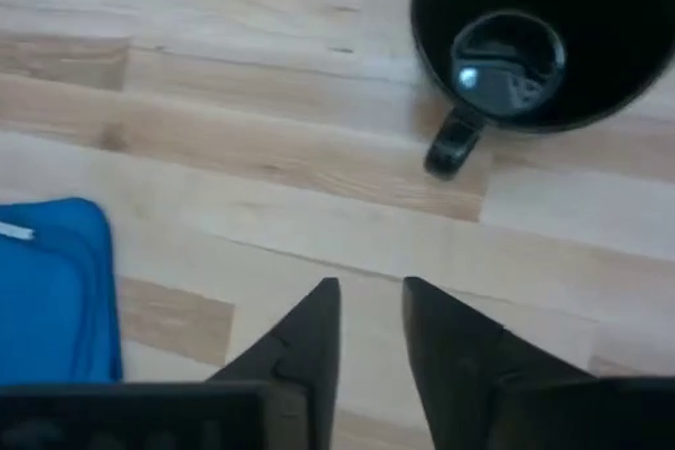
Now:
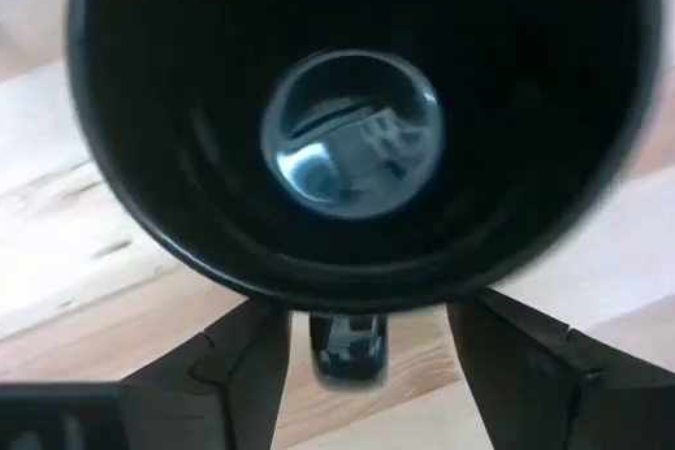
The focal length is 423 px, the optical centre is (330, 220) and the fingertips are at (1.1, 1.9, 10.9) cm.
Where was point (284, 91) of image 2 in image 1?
[482, 20]
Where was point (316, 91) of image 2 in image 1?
[495, 34]
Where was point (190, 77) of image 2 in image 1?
out of view
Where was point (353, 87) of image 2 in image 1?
[519, 41]
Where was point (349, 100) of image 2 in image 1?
[512, 49]
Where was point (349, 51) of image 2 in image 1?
[532, 16]
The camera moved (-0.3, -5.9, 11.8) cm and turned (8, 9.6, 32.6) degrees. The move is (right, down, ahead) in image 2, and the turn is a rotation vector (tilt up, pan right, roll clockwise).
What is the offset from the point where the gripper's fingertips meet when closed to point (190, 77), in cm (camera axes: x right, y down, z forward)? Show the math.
Match in image 1: out of view, so can't triangulate
Depth by eye ≈ 11.5 cm
Right of the camera = (x − centre x) × depth ÷ focal length = (190 − 330) × 11.5 ÷ 423 = -3.8 cm
Down from the camera = (y − centre y) × depth ÷ focal length = (77 − 220) × 11.5 ÷ 423 = -3.9 cm
From the fingertips = (right, down, depth) − fingertips = (-3.8, -3.9, 11.5) − (1.1, 1.9, 10.9) = (-4.9, -5.8, 0.6) cm
Would closing now pinch that exact spot? no
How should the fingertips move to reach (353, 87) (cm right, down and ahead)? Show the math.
Match in image 1: (519, 41)
Lens distortion: small, but the parallax is too slight for a reliable depth
Depth by eye ≈ 15.0 cm
Right of the camera = (x − centre x) × depth ÷ focal length = (353 − 330) × 15.0 ÷ 423 = 0.8 cm
Down from the camera = (y − centre y) × depth ÷ focal length = (87 − 220) × 15.0 ÷ 423 = -4.7 cm
From the fingertips = (right, down, depth) − fingertips = (0.8, -4.7, 15.0) − (1.1, 1.9, 10.9) = (-0.3, -6.6, 4.1) cm
Would closing now pinch that exact spot? no
